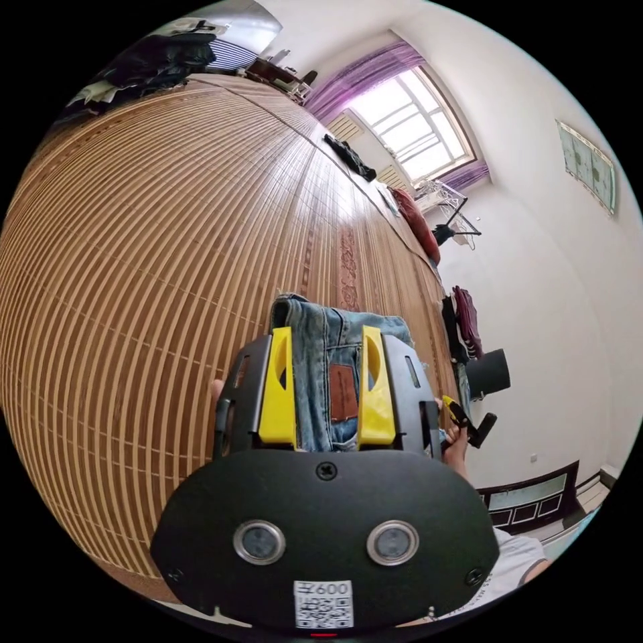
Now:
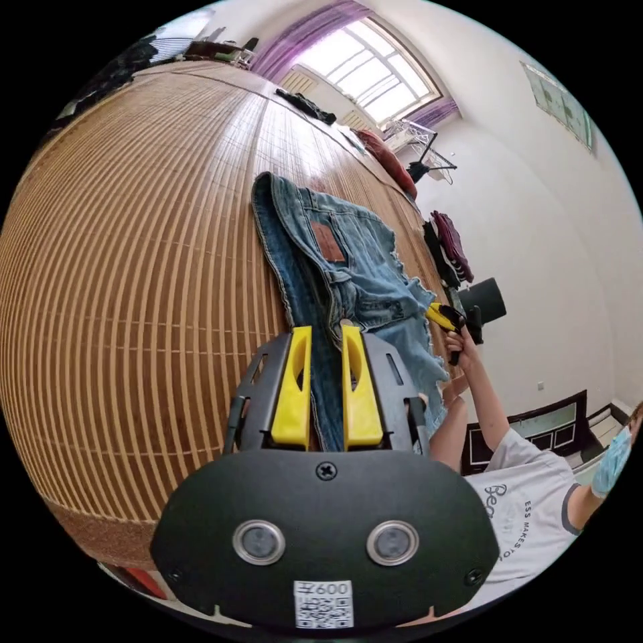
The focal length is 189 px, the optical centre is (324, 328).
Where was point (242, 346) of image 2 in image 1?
hidden
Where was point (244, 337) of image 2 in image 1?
hidden
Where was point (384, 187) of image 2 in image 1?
[410, 255]
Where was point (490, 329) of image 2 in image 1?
[491, 400]
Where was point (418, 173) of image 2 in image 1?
[443, 236]
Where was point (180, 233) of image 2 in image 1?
[192, 331]
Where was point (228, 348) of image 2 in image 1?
hidden
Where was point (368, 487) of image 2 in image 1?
on the gripper
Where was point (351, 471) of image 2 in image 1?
on the gripper
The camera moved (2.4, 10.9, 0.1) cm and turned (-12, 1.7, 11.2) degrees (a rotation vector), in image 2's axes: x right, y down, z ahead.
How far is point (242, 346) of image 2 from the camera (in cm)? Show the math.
Match in image 1: hidden, so can't triangulate
Estimated depth ≈ 19.5 cm
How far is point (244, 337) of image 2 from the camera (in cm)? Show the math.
Match in image 1: hidden, so can't triangulate
Estimated depth ≈ 19.9 cm
